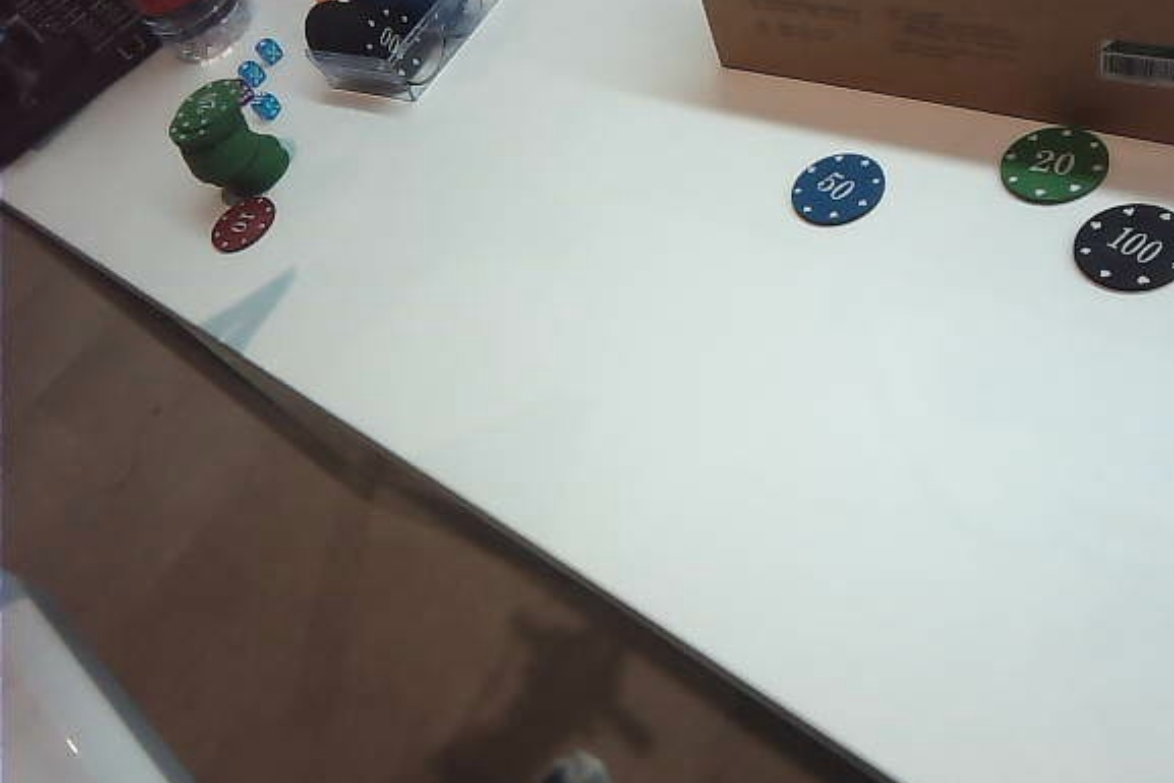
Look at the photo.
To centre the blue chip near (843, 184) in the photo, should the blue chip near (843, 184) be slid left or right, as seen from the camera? Left
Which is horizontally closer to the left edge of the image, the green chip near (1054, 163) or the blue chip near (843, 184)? The blue chip
